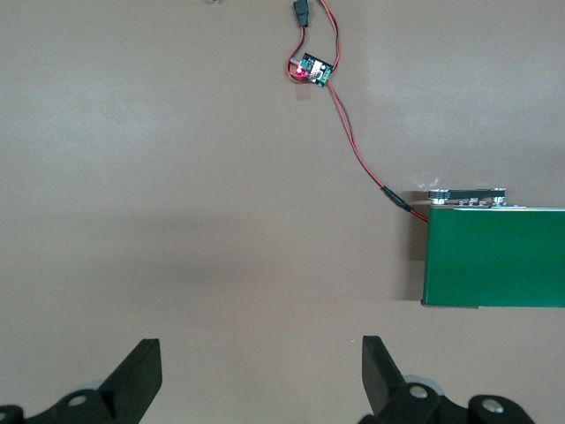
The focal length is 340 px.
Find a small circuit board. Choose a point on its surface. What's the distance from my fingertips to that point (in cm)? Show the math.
Where the fingertips would meet: at (263, 345), depth: about 16.4 cm
Small circuit board: at (316, 70), depth: about 52.5 cm
Forward = object depth - fingertip depth = 52.5 - 16.4 = 36.1 cm
Right of the fingertips: about 5.8 cm
Down from the fingertips: about -28.6 cm
Straight-line distance = sqrt(forward^2 + right^2 + down^2) = sqrt(36.1^2 + 5.8^2 + (-28.6)^2) = 46.4 cm
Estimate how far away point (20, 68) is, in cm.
55.8
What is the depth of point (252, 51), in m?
0.535
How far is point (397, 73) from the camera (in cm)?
52.9
